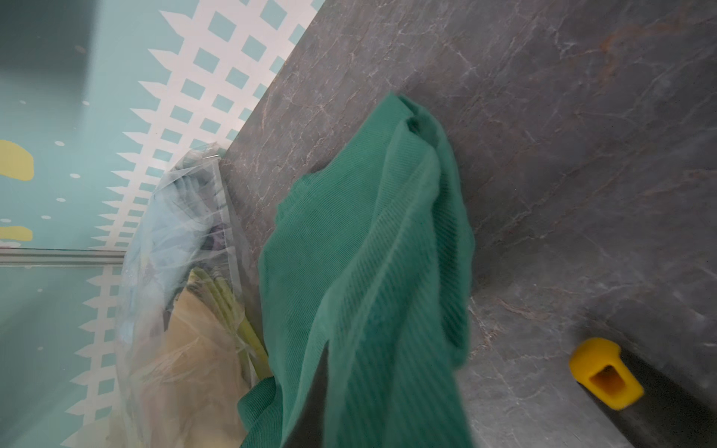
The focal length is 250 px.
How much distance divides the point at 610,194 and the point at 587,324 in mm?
70

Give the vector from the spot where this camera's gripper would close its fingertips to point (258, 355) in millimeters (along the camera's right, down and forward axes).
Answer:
(-119, 111, 218)

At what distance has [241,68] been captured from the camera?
17.11 inches

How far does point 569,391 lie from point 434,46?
0.260 m

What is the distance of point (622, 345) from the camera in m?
0.132

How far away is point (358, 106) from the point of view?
0.948 feet

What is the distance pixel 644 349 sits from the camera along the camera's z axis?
0.126 meters

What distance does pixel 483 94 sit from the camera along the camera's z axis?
0.644ft

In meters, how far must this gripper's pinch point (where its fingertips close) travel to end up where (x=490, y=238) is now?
0.134

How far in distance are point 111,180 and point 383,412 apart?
0.743 m

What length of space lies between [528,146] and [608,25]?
2.98 inches

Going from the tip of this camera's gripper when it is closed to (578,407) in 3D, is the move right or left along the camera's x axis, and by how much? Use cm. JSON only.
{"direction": "right", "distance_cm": 12.5}

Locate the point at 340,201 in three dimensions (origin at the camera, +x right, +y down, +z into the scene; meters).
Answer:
(-0.012, -0.014, 0.227)

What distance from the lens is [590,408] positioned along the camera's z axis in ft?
0.447

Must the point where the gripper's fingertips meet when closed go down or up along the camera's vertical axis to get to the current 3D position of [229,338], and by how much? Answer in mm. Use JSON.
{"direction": "down", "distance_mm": 97}

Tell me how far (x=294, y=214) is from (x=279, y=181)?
0.134 m

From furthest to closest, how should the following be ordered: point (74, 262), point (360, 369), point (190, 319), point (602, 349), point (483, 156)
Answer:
point (74, 262) > point (190, 319) > point (483, 156) > point (602, 349) > point (360, 369)

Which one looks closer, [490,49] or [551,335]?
[551,335]

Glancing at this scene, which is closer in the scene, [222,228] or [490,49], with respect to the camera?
[490,49]

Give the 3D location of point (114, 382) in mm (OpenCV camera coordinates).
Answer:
(-645, 417, 676)

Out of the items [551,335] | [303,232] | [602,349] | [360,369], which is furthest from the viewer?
[303,232]

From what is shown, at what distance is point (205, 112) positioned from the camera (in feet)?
1.590

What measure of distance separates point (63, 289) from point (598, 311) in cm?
108.6

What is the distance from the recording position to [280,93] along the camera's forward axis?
412mm

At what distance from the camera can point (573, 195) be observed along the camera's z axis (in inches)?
6.01

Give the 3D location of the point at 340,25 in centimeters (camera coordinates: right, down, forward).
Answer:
(-1.7, -23.4, 33.0)
